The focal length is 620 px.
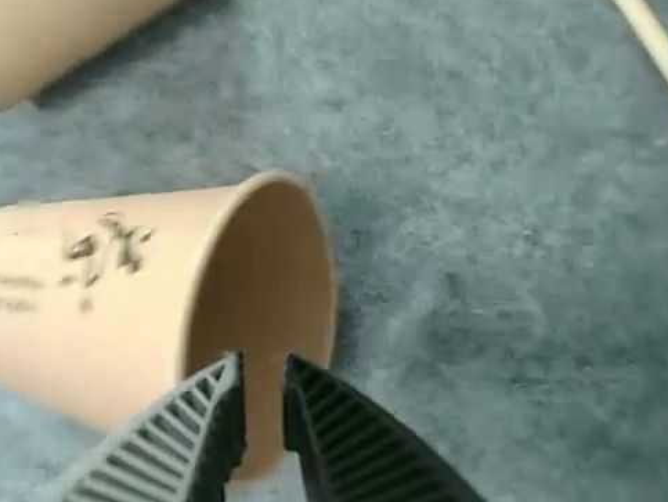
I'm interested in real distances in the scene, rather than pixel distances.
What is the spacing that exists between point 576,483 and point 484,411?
0.028 metres

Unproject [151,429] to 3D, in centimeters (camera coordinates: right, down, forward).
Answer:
(-2.9, 2.8, 9.7)

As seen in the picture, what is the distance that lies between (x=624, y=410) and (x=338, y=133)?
107 mm

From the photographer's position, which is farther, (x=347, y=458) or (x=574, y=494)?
(x=574, y=494)

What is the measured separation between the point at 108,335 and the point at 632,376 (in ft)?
0.423

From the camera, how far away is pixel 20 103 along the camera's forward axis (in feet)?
0.681

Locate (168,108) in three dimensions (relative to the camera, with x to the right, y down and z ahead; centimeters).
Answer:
(-5.3, -4.5, 19.7)

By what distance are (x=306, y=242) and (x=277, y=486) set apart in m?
0.071

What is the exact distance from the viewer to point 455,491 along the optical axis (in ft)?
0.285

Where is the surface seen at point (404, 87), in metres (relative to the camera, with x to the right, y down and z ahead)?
(0.020, -0.047, 0.183)

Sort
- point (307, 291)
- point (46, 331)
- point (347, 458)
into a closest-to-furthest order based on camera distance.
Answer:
point (347, 458) < point (46, 331) < point (307, 291)

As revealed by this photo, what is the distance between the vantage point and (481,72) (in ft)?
0.589

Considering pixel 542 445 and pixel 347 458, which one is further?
pixel 542 445

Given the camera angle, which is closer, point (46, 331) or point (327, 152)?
point (46, 331)

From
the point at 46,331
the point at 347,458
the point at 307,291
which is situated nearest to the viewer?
the point at 347,458

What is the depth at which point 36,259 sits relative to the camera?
14.6 cm

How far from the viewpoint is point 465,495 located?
0.282 ft

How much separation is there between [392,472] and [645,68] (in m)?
0.136

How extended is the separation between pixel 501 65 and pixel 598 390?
91mm

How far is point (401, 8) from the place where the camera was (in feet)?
0.610

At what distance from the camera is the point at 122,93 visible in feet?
0.658

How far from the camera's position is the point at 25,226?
0.157 m

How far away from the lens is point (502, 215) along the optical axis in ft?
0.570
